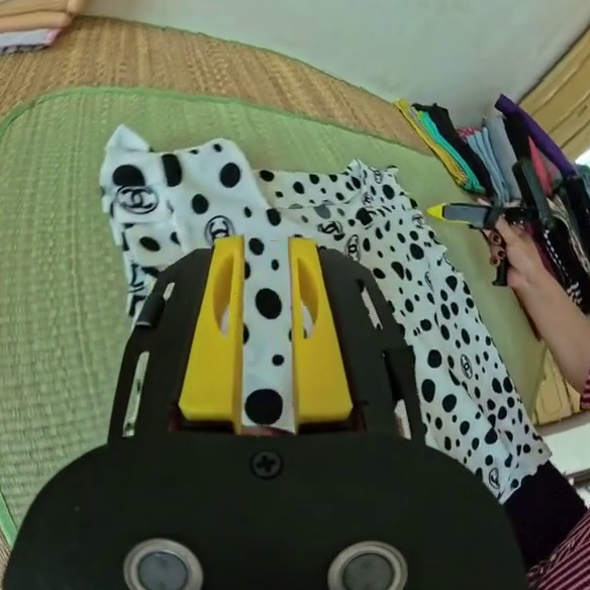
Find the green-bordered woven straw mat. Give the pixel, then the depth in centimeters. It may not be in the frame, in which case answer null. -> [50, 284], 17.4 cm
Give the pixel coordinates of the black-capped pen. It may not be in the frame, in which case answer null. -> null
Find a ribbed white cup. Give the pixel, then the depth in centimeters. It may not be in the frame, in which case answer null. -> null
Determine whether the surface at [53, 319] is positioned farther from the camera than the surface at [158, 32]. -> No.
